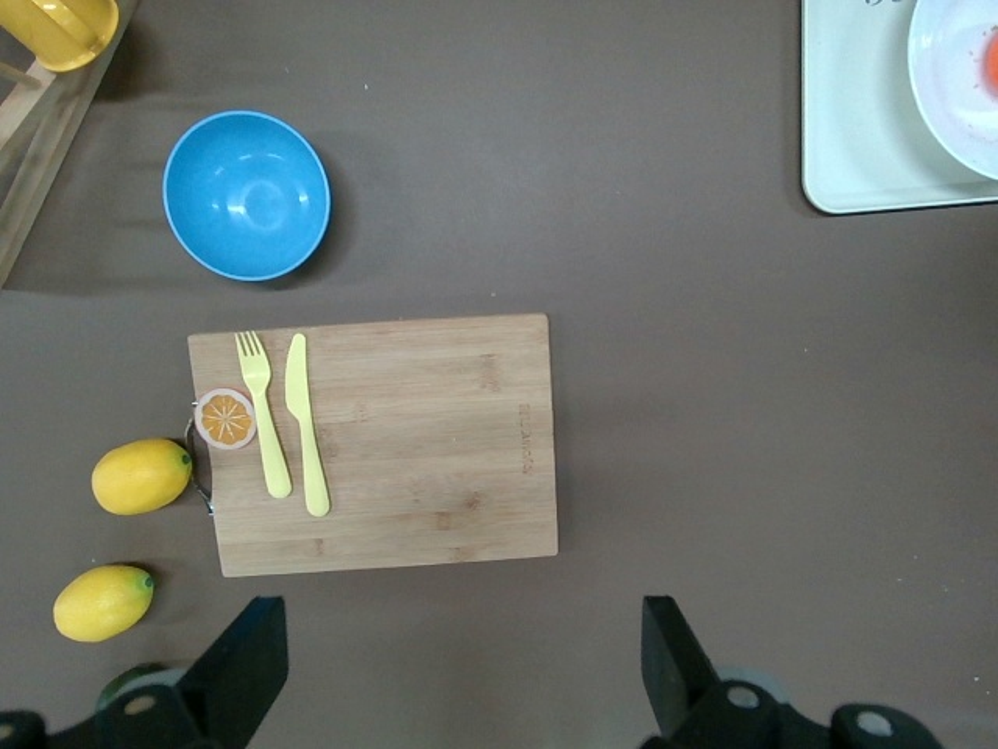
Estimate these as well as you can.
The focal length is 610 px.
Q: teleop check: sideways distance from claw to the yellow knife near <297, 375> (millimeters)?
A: 181 mm to the left
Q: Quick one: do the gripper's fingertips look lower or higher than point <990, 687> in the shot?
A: higher
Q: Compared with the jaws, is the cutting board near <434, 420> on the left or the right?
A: left
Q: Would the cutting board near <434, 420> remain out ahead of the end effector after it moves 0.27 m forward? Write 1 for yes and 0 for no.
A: 1
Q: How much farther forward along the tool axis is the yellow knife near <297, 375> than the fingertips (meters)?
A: 0.40 m
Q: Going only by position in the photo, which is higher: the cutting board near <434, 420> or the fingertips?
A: the cutting board near <434, 420>
